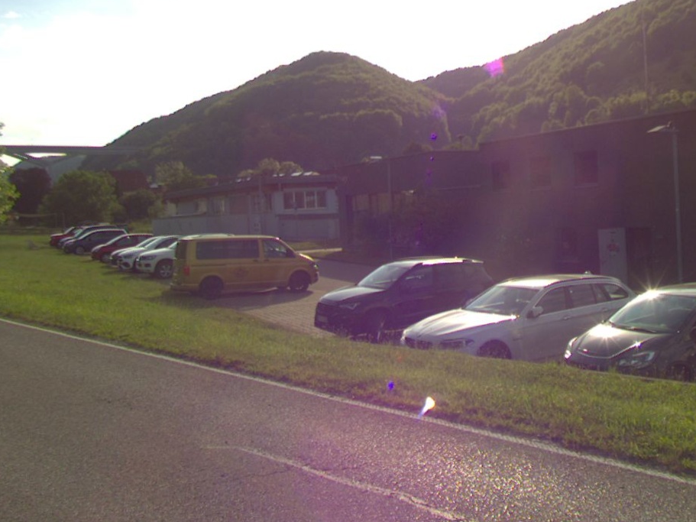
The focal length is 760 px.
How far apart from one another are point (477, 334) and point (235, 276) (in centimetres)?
1456

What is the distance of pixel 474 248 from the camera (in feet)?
111

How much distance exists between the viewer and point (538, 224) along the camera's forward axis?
29.6 meters

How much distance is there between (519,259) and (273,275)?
9523 millimetres

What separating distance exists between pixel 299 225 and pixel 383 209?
1859 centimetres

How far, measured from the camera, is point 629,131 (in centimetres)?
2501

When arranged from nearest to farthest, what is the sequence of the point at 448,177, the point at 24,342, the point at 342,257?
the point at 24,342 → the point at 448,177 → the point at 342,257

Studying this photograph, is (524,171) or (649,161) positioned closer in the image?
(649,161)

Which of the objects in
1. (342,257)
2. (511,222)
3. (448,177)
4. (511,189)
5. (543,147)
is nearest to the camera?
(543,147)

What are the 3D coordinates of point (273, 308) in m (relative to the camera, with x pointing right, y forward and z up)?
(-2.17, 23.20, -1.34)

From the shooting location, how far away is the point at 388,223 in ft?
126

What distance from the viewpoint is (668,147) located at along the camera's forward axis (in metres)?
23.7

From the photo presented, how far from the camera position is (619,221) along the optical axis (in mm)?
25858

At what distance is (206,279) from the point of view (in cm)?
2480

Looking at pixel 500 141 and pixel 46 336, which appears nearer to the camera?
pixel 46 336

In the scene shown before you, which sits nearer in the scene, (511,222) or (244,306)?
(244,306)

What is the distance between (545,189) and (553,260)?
232 inches

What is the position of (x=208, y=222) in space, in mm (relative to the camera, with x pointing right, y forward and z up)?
(-13335, 75161, 3700)

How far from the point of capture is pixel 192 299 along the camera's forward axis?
25136mm

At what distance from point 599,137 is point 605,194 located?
1.97 meters

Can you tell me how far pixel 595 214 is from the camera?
2689 cm

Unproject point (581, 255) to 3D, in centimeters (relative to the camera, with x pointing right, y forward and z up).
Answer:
(866, 2764, 19)

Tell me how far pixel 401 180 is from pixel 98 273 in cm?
1507
